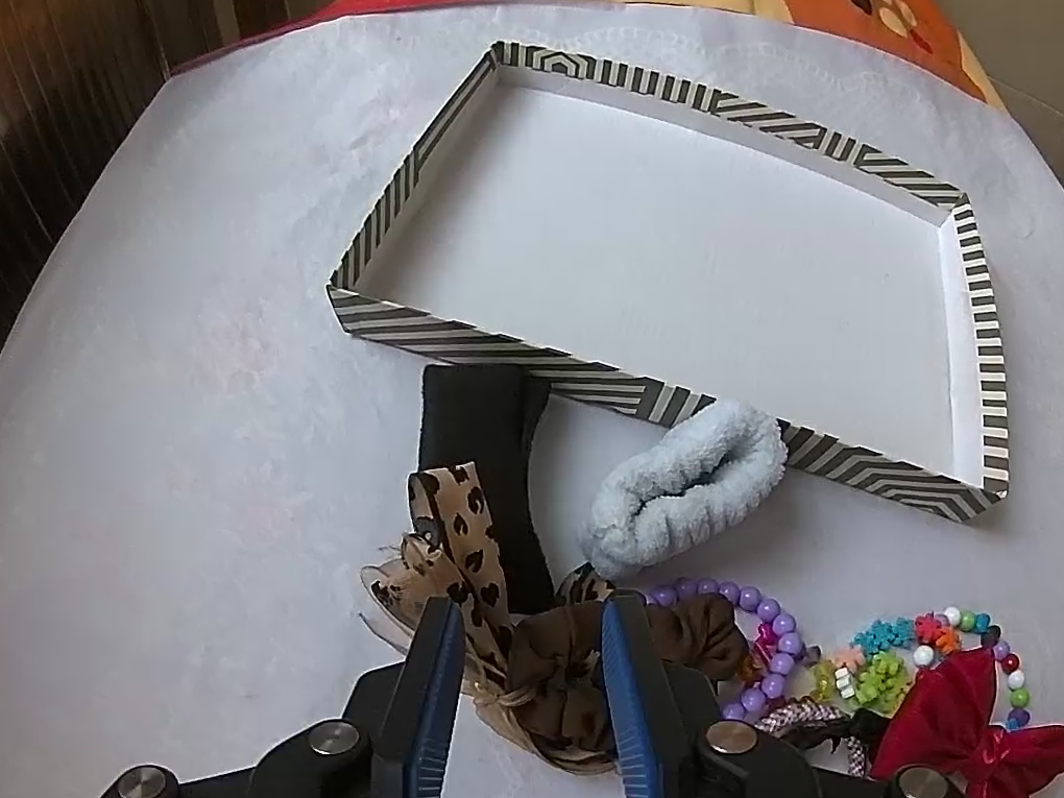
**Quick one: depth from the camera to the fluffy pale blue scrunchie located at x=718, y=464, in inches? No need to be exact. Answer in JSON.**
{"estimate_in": 9}

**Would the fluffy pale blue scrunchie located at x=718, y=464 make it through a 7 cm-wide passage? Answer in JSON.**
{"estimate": true}

